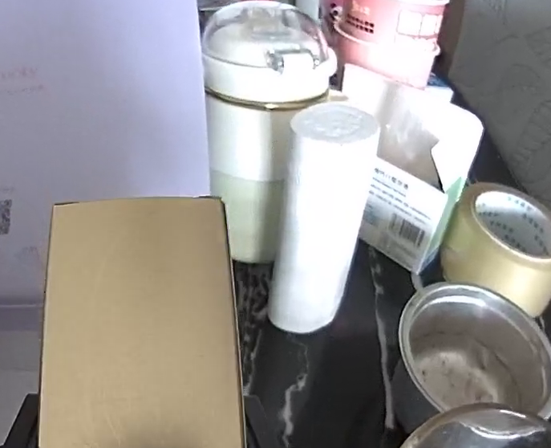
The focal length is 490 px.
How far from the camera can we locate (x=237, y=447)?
0.094 metres

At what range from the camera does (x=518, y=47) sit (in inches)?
23.25

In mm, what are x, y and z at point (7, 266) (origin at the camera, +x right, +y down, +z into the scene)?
(-131, 20, 217)

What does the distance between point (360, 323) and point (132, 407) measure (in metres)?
0.238

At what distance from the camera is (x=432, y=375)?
0.274 m

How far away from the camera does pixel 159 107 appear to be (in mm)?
255

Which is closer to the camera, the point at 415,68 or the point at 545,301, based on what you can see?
the point at 545,301

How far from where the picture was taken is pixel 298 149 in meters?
0.234

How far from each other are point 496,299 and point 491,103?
0.457 m

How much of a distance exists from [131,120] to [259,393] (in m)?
0.164

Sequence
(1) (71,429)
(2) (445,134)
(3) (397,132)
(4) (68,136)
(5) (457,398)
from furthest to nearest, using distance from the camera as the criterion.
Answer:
(3) (397,132), (2) (445,134), (5) (457,398), (4) (68,136), (1) (71,429)

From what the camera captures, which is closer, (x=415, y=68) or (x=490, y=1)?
(x=415, y=68)

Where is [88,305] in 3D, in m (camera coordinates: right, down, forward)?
(-0.041, 0.018, 0.101)

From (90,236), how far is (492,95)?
657 millimetres

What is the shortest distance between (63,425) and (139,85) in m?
0.209

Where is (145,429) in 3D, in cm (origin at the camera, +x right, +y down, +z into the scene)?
(-2.5, 4.2, 9.2)

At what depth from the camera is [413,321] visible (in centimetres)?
25.0

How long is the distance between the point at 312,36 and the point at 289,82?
0.035 metres

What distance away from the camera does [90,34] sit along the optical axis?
0.865ft

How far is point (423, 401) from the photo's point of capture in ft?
0.712

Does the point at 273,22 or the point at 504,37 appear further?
the point at 504,37

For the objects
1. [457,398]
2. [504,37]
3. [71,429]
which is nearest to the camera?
[71,429]

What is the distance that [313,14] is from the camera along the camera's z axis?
85.5cm
